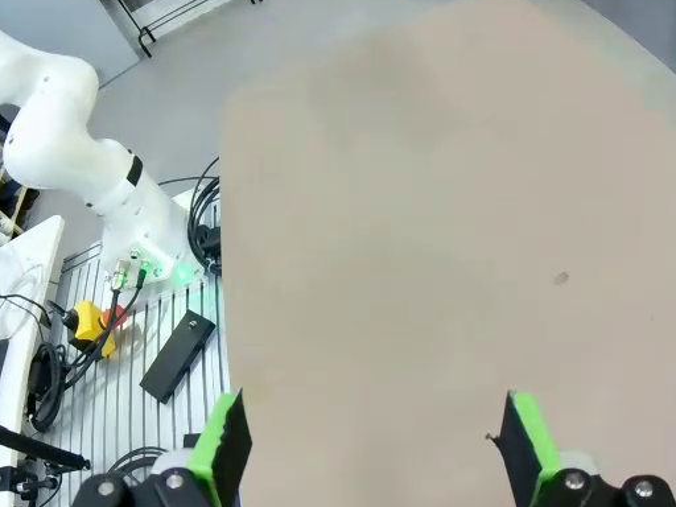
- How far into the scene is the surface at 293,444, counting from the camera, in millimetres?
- Maybe 418 millimetres.
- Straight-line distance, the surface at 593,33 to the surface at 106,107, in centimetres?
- About 335 centimetres apart.
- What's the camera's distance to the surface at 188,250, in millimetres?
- Its depth is about 815 millimetres.
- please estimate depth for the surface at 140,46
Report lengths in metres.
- It's about 3.49 metres away.
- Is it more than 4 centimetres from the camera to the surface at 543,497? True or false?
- True
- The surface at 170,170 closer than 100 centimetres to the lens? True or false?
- False
